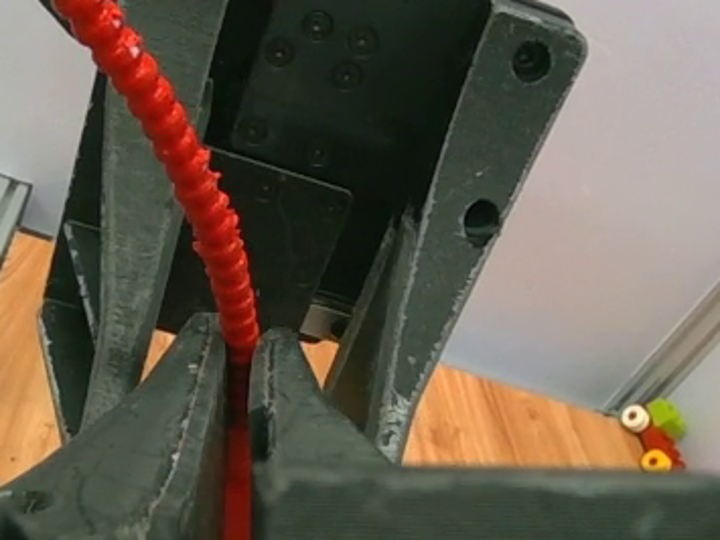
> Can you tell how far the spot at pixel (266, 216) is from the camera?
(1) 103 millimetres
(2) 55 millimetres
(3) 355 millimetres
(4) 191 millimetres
(4)
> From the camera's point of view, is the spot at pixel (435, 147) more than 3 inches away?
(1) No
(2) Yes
(2)
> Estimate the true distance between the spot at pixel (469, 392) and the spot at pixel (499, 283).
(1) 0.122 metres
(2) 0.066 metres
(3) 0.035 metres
(1)
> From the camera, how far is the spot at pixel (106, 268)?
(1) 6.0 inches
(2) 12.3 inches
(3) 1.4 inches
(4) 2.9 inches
(1)
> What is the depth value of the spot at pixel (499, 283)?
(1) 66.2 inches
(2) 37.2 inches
(2)
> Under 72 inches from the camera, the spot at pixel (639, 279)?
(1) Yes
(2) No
(1)
